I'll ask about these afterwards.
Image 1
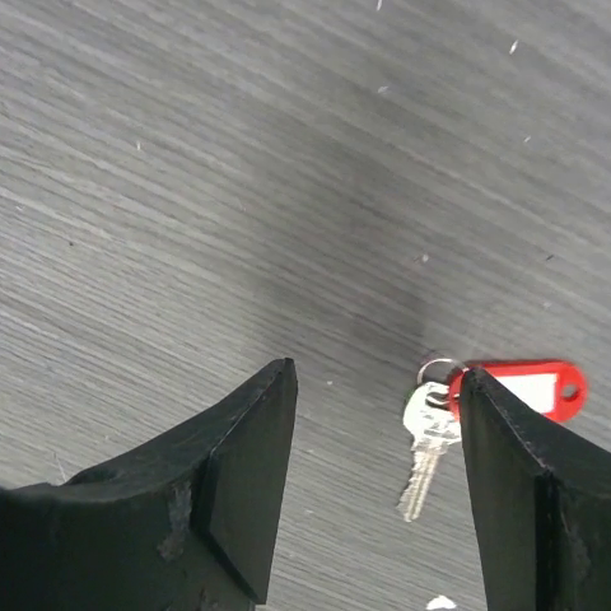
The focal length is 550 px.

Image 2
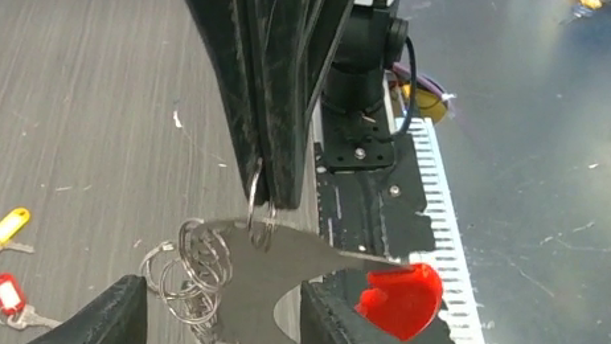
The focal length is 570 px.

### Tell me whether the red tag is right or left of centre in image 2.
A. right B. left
B

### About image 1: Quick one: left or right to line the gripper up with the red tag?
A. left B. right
B

